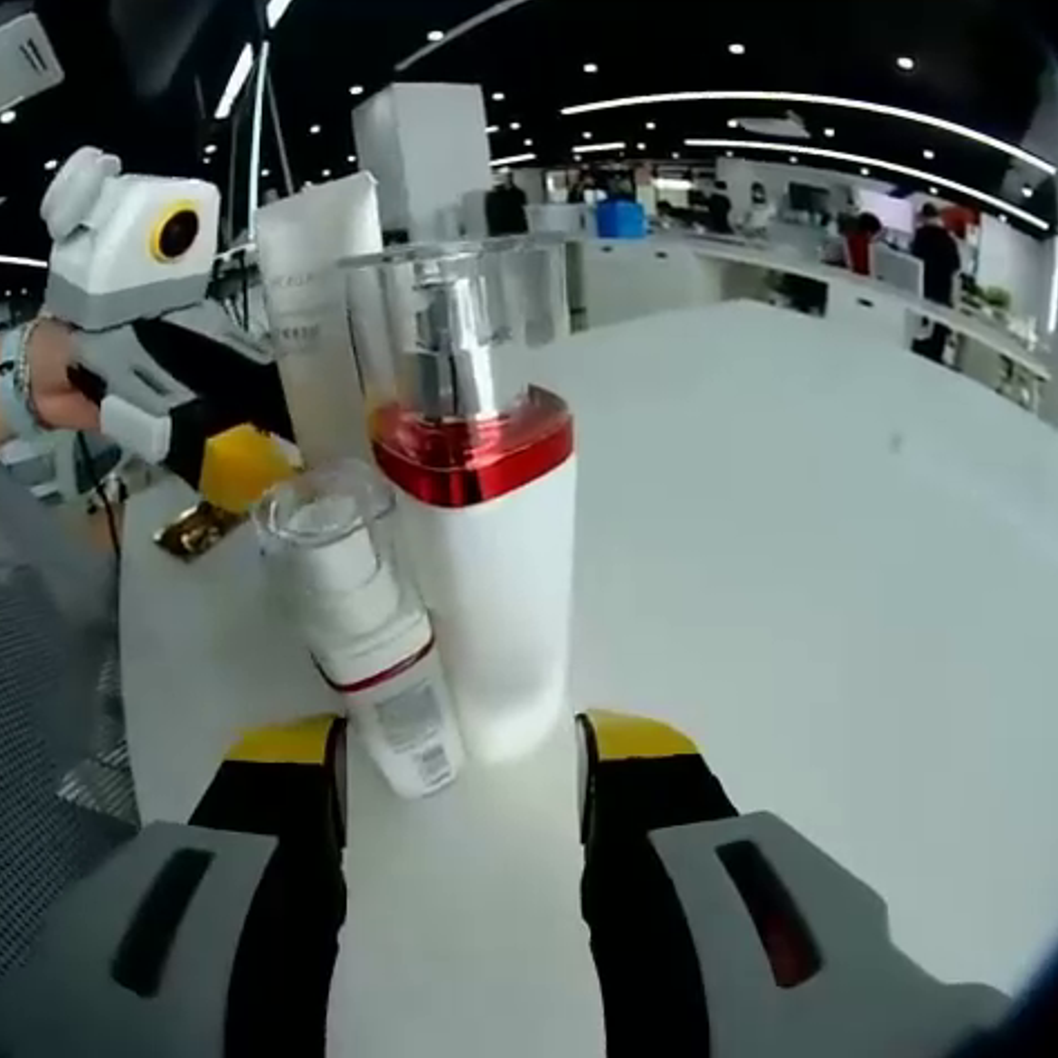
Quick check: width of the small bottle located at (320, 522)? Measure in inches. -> Looks like 1.1 in.
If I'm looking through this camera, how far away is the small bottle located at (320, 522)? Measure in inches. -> 3.4 in, roughly.
